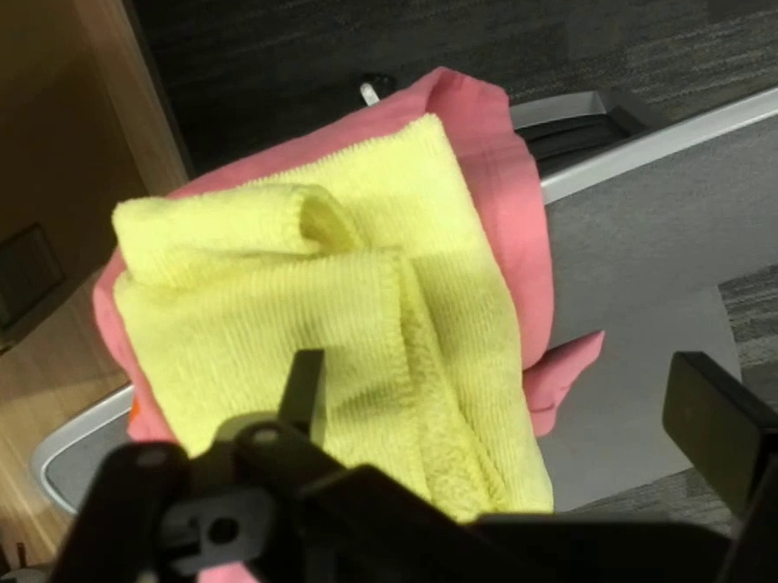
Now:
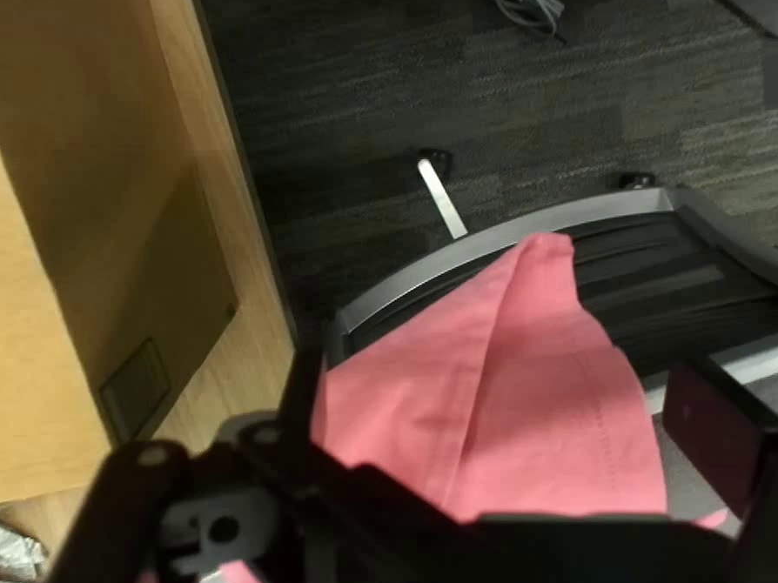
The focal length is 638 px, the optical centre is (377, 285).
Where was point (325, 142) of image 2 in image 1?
[265, 70]
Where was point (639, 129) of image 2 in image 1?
[584, 47]
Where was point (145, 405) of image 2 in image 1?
[31, 290]
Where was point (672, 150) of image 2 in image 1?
[617, 69]
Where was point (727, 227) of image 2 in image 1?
[652, 121]
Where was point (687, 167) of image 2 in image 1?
[633, 85]
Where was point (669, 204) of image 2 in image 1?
[602, 106]
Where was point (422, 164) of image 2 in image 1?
[365, 88]
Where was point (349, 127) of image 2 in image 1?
[289, 53]
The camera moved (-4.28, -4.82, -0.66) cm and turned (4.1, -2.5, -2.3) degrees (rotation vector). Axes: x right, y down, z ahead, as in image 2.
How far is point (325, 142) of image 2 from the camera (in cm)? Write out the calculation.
In image 1: (265, 70)
Lens distortion: small
With the camera's turn undone = (265, 70) rotated by (-4.1, 2.5, 2.3) degrees = (303, 117)
Shift in y = 117 − 142 = -25 px
Pixels from centre = 117 − 285 = -168 px
Depth = (focal length × move down − pixels from centre × move ahead) / shift = (638 × (-4.82) − (-168) × (-0.66)) / (-25) = (-3075.16 − 110.88) / (-25) = -3186.04 / (-25) = 127.4 cm
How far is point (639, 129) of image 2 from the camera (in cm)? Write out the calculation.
In image 1: (584, 47)
Lens distortion: small
With the camera's turn undone = (584, 47) rotated by (-4.1, 2.5, 2.3) degrees = (618, 103)
Shift in y = 103 − 129 = -26 px
Pixels from centre = 103 − 285 = -182 px
Depth = (focal length × move down − pixels from centre × move ahead) / shift = (638 × (-4.82) − (-182) × (-0.66)) / (-26) = (-3075.16 − 120.12) / (-26) = -3195.28 / (-26) = 122.9 cm
